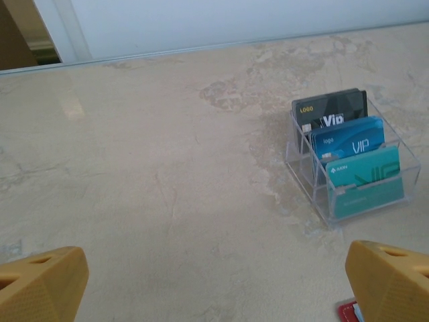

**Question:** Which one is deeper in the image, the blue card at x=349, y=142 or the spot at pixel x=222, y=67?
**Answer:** spot at pixel x=222, y=67

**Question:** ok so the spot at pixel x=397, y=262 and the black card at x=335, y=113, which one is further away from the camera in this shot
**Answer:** black card at x=335, y=113

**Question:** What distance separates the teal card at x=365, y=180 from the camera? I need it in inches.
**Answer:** 10.5

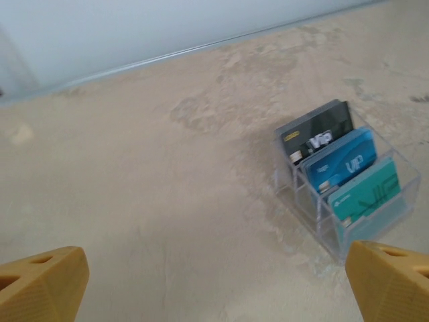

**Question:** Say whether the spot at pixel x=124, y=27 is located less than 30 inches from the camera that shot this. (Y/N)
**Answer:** Y

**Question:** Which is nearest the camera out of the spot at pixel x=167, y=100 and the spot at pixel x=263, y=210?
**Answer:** spot at pixel x=263, y=210

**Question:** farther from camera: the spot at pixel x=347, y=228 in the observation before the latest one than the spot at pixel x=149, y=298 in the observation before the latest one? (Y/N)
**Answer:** Y

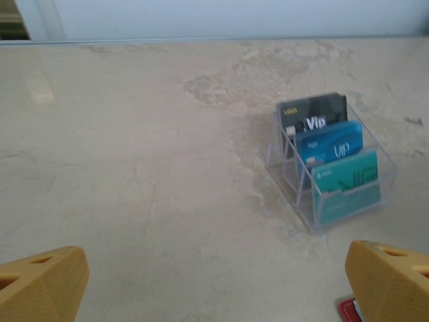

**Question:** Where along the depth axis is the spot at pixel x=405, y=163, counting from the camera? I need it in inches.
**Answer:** 13.4

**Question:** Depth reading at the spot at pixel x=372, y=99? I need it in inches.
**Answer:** 17.0

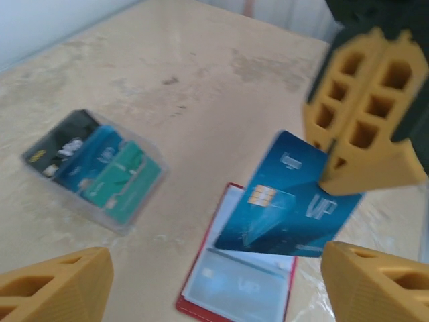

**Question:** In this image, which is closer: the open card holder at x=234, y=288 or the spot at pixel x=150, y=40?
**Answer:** open card holder at x=234, y=288

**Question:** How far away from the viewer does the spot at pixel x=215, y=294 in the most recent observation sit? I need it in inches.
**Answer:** 10.2

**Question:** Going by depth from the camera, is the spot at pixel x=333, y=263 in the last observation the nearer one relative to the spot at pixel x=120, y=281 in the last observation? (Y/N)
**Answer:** Y

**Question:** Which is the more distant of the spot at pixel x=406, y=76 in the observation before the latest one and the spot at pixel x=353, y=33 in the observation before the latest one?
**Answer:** spot at pixel x=353, y=33 in the observation before the latest one

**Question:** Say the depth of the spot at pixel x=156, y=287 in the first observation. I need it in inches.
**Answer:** 9.1

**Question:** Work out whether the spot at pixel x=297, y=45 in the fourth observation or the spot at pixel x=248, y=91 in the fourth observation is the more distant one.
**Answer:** spot at pixel x=297, y=45 in the fourth observation

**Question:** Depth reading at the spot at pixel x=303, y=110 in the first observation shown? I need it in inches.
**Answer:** 11.1

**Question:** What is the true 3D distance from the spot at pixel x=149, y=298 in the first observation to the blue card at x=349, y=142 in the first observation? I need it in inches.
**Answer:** 9.8

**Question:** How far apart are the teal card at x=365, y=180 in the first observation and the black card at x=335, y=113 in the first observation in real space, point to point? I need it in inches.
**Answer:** 3.1

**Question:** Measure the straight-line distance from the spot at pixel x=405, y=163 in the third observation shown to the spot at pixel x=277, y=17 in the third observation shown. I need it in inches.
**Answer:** 17.4

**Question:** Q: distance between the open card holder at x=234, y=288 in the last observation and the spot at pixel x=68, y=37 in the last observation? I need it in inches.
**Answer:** 23.5

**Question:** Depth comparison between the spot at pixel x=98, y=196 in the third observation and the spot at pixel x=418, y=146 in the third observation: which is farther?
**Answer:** spot at pixel x=418, y=146 in the third observation

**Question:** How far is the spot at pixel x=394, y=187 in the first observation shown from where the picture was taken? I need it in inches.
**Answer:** 10.7

